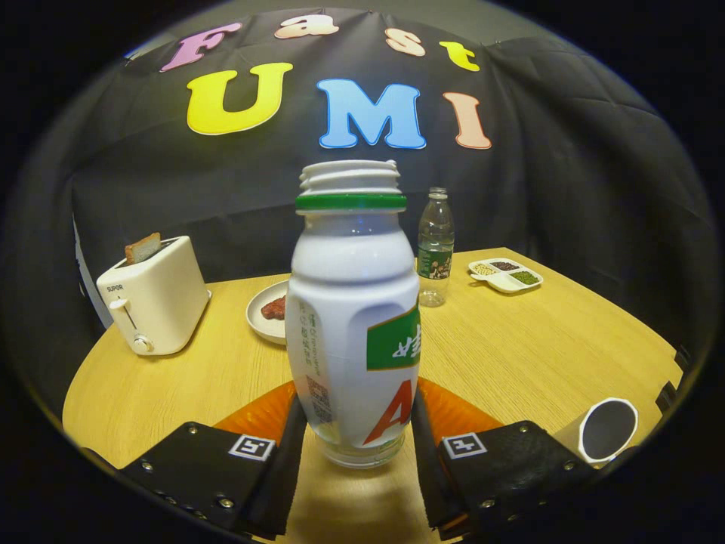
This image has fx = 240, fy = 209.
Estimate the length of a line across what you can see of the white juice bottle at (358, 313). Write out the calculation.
Physical span ≈ 4.8 cm
Opposite edges: (285, 313), (418, 313)
Span in the image = 418 − 285 = 133 px
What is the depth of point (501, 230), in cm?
88.4
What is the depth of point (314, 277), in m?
0.077
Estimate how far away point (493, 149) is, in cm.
73.3
